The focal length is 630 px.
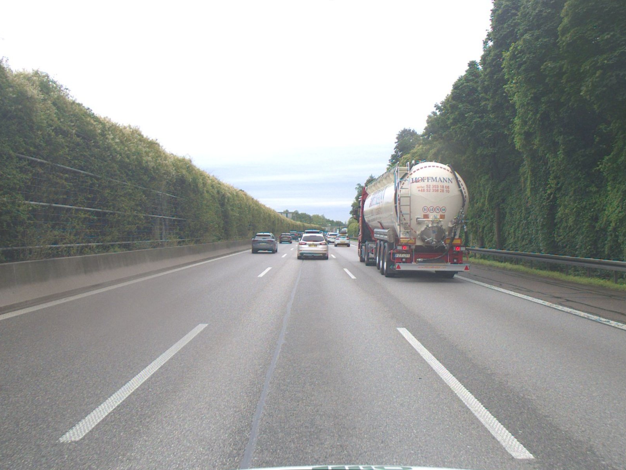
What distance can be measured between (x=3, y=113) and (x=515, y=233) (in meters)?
28.5

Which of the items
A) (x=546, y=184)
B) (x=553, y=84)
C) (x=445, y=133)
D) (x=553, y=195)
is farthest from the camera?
(x=445, y=133)

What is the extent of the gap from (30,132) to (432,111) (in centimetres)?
3196

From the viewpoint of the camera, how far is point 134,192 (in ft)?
76.9

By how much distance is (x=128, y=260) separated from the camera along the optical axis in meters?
20.4

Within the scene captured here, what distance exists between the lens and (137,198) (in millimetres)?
23074

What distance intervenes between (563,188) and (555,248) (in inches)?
167

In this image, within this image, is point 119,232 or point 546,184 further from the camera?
point 546,184

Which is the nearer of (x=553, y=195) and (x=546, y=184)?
(x=553, y=195)

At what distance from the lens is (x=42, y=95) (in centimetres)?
1575

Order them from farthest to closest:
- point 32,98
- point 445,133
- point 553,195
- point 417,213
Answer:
point 445,133 > point 553,195 > point 417,213 > point 32,98

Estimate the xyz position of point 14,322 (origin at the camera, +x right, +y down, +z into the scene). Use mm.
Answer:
(-4894, 1375, 10501)

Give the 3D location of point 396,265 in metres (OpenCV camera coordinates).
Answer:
(2.80, 0.97, 21.16)

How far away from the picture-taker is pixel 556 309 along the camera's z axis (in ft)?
43.0

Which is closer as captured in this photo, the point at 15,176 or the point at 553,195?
the point at 15,176

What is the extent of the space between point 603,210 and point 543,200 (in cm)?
479

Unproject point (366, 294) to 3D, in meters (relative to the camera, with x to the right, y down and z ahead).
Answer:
(1.36, 1.42, 15.93)

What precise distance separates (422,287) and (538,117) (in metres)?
10.5

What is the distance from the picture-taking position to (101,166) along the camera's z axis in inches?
775

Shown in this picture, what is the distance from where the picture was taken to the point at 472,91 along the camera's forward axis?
35.7m

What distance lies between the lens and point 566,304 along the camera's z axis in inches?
550

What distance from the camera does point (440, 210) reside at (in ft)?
62.8

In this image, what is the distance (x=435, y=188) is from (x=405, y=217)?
1284mm
